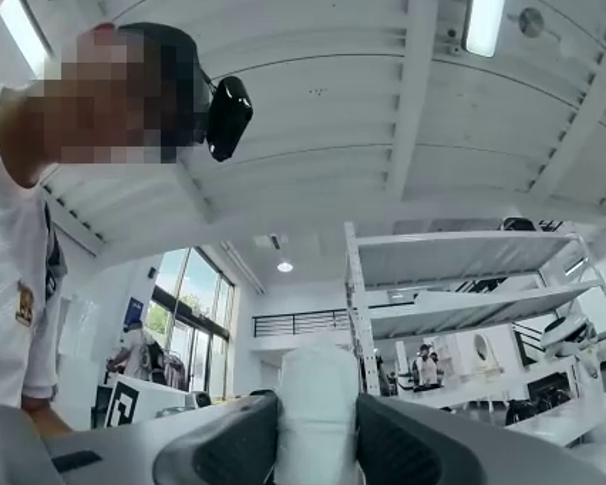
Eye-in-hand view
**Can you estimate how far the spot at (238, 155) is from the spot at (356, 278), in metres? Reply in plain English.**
Close to 1.55 m.

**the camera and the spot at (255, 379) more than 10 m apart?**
No.

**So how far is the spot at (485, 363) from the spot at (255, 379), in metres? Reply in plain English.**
Straight line: 6.90 m.

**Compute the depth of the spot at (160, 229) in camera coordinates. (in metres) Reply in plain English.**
I'd say 2.47 m.

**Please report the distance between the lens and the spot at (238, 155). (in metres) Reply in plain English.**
Approximately 1.91 m.

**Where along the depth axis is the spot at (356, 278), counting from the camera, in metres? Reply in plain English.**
The camera is 1.04 m from the spot at (356, 278).

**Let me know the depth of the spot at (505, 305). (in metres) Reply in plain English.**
Maybe 0.90 m.

